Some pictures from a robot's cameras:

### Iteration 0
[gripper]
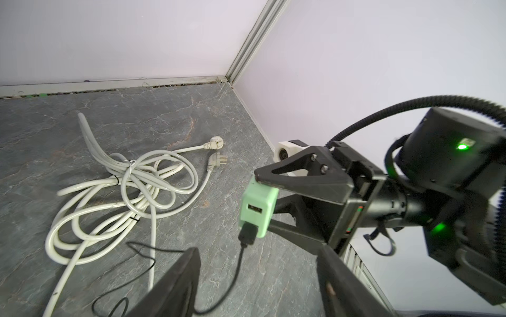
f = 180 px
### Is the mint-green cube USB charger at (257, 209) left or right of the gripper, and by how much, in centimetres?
Right: 0.2 centimetres.


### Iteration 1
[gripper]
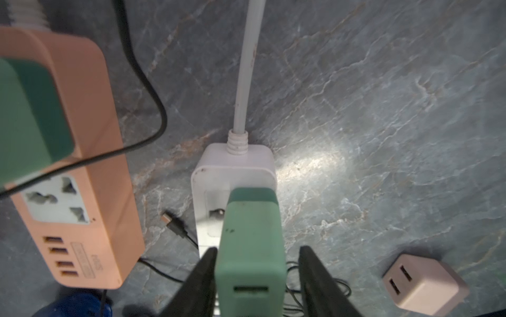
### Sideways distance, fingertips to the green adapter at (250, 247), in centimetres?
Left: 0.2 centimetres.

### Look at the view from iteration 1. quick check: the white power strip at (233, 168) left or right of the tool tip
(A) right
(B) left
B

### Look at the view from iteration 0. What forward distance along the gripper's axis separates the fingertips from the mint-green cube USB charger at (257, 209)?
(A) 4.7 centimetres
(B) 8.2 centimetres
A

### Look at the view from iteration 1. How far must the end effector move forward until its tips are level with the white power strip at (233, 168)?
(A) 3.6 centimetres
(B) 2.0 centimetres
B

